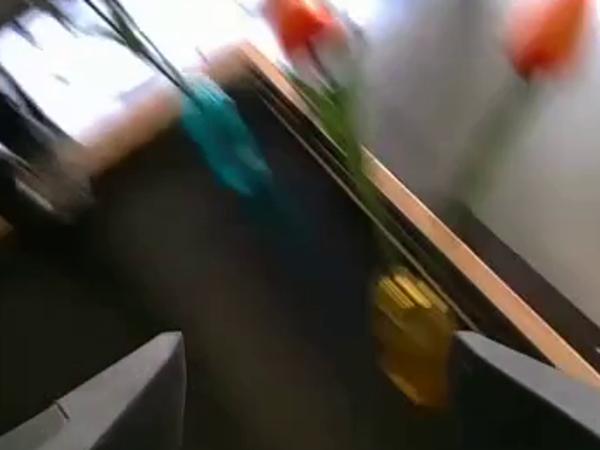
Please estimate how far the yellow vase located at [414, 338] lies ahead of the gripper tips along its pointing axis.
1) 10 inches 2) 16 inches
1) 10 inches
Is the gripper more to the left than the yellow vase located at [414, 338] is?
1) Yes 2) No
1) Yes
